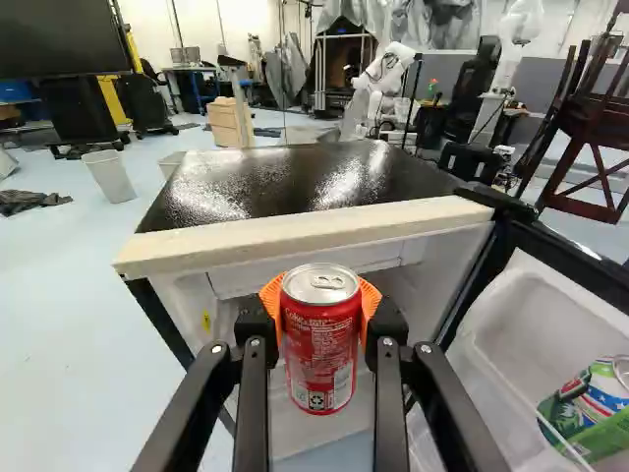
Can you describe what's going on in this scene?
A gripper is holding a drink can in front of a small open fridge with a dark top. Another can sits in the fridge's door on the right. Behind it is a cluttered workshop or lab with a pale floor, a large screen, bins and a white robot arm.
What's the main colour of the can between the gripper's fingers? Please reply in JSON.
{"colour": "red"}
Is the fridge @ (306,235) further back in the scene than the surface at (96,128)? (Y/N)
N
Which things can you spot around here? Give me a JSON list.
["drink can in the gripper", "gripper", "small open fridge", "can in the fridge door", "large screen", "bins", "white robot arm", "dark chair", "wooden box"]
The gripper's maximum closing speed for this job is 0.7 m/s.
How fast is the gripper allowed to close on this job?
At most 0.7 m/s
